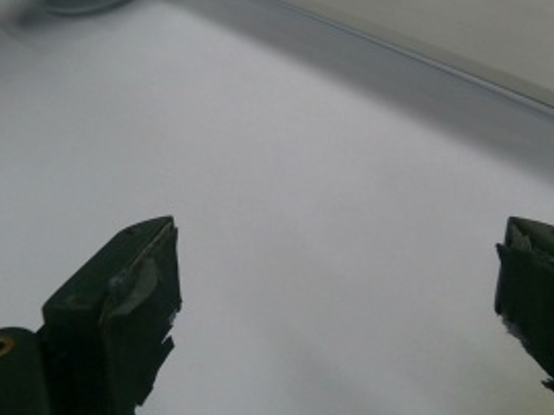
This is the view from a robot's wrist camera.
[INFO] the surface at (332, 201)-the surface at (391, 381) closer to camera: the surface at (391, 381)
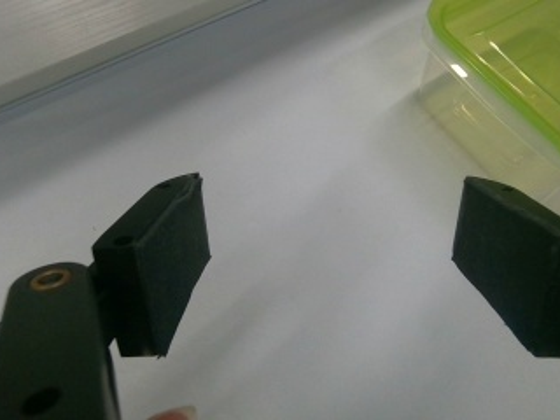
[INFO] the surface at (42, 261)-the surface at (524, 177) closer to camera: the surface at (42, 261)
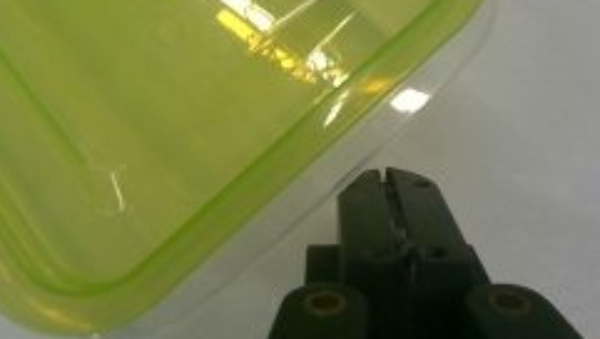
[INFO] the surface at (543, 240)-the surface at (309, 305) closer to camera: the surface at (309, 305)
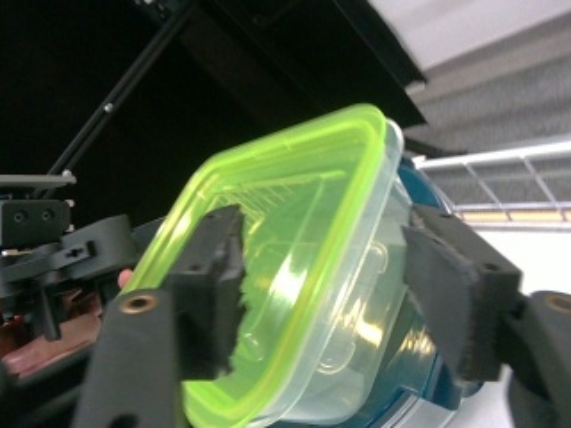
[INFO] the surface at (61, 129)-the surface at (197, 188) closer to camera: the surface at (197, 188)
